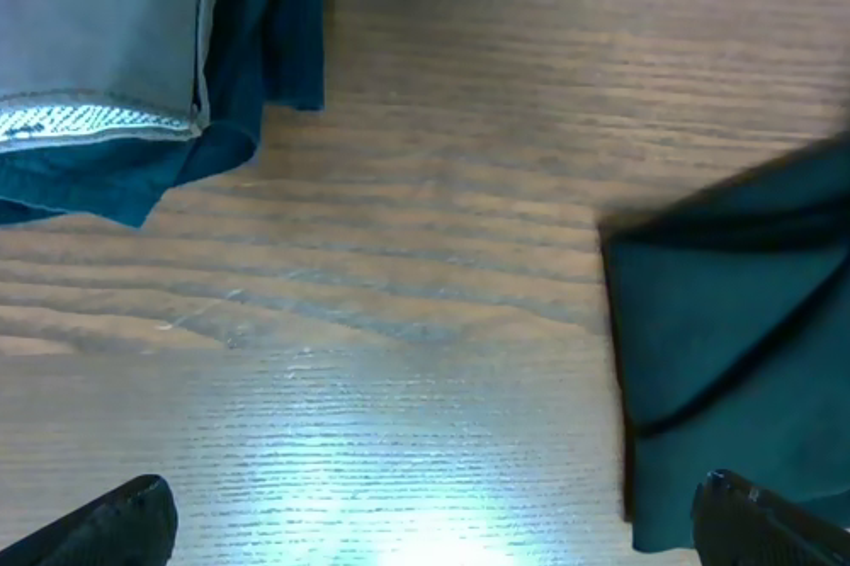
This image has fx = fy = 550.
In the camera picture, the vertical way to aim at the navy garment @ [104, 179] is up.
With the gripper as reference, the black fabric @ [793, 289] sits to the right.
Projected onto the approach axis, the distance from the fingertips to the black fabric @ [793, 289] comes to 169mm.
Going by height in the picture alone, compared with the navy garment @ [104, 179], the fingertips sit lower.
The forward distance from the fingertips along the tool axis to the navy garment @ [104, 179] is 105mm.
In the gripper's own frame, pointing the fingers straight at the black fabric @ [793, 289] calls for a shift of 172mm right and 36mm down.
